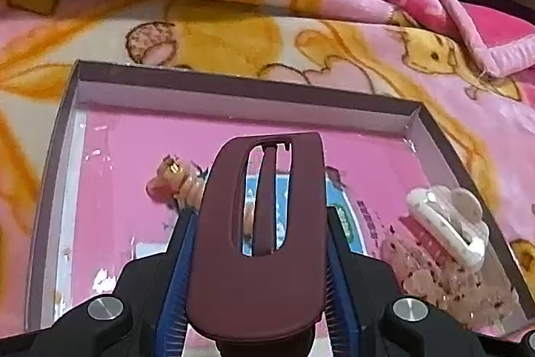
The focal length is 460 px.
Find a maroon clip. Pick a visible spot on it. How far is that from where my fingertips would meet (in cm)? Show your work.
Where the fingertips would meet: at (254, 233), depth: about 13.1 cm
Maroon clip: at (261, 306), depth: about 8.8 cm
Forward = object depth - fingertip depth = 8.8 - 13.1 = -4.3 cm
Right of the fingertips: about 0.2 cm
Down from the fingertips: about 0.5 cm
Total distance = sqrt(forward^2 + right^2 + down^2) = sqrt((-4.3)^2 + 0.2^2 + 0.5^2) = 4.3 cm
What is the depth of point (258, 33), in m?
0.48
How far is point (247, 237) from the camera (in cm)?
12.4
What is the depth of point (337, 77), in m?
0.46
